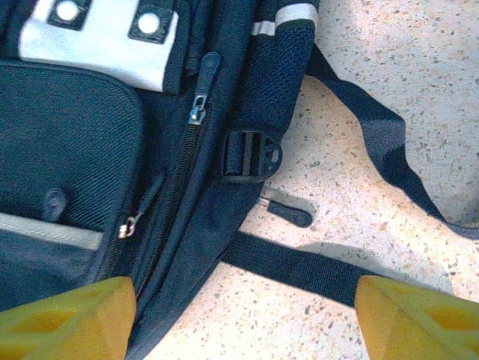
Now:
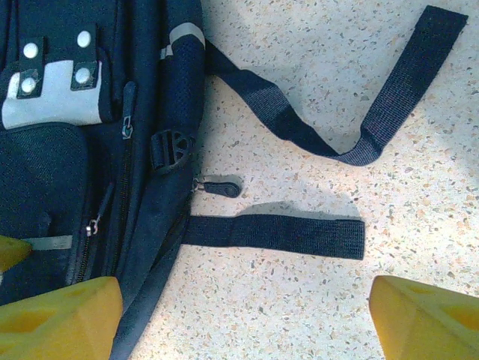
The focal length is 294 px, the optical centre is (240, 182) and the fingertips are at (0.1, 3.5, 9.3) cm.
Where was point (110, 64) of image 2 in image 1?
[191, 21]
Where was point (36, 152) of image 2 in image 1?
[62, 104]
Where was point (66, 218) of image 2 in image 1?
[92, 206]
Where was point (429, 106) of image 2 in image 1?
out of view
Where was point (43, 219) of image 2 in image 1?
[55, 197]
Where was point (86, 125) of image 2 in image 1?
[138, 88]
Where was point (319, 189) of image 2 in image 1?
[410, 249]
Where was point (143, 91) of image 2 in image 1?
[227, 69]
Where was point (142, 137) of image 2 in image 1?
[215, 127]
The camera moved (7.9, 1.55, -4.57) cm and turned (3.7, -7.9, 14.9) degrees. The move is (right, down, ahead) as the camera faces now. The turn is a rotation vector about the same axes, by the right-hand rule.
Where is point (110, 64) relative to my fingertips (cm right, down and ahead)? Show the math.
Same point in image 1: (191, 21)
Lens distortion: small
With the camera's turn undone = (191, 21) rotated by (-3.7, 7.9, -14.9) degrees = (197, 60)
Shift in x = 197 - 110 = 87 px
Pixels from centre = 197 - 240 = -43 px
Depth = (focal length * move right - pixels from centre * move ahead) / shift = (294 * 7.9 - (-43) * (-4.57)) / 87 = (2322.6 - 196.51) / 87 = 2126.09 / 87 = 24.4 cm
Right of the camera ~ -10.9 cm
Down from the camera ~ -9.9 cm
Offset = (right, down, depth) - fingertips = (-10.9, -9.9, 24.4) - (0.1, 3.5, 9.3) = (-11.0, -13.4, 15.1) cm
Is that point where the fingertips would close? no
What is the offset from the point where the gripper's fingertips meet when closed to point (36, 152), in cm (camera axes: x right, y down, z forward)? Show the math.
Same point in image 1: (62, 104)
Lens distortion: small
With the camera's turn undone = (62, 104) rotated by (-3.7, 7.9, -14.9) degrees = (104, 168)
Shift in x = 104 - 36 = 68 px
Pixels from centre = 104 - 240 = -136 px
Depth = (focal length * move right - pixels from centre * move ahead) / shift = (294 * 7.9 - (-136) * (-4.57)) / 68 = (2322.6 - 621.52) / 68 = 1701.08 / 68 = 25.0 cm
Right of the camera ~ -17.6 cm
Down from the camera ~ -2.6 cm
Offset = (right, down, depth) - fingertips = (-17.6, -2.6, 25.0) - (0.1, 3.5, 9.3) = (-17.7, -6.1, 15.7) cm
Is that point where the fingertips would close? no
